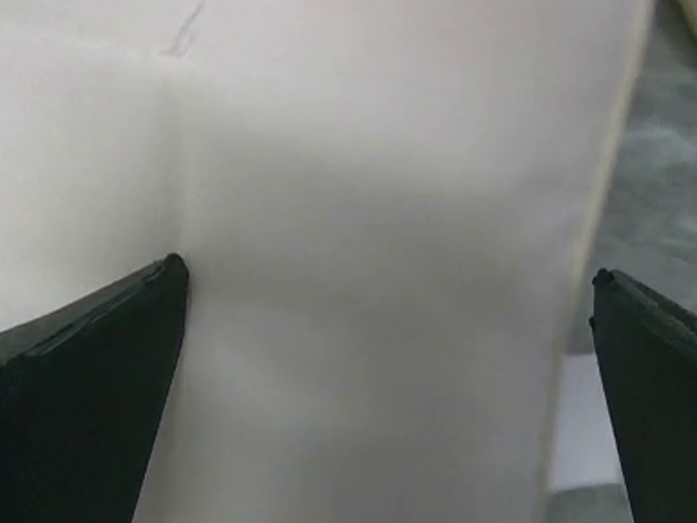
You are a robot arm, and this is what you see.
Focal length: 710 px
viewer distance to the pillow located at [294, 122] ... 15.7 centimeters.
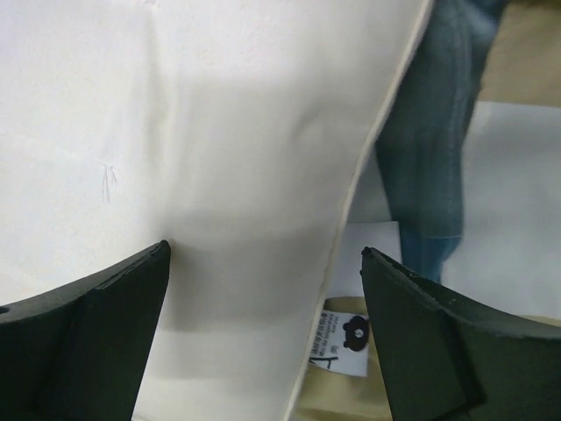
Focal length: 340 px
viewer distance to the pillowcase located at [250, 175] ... 14.6 centimeters.
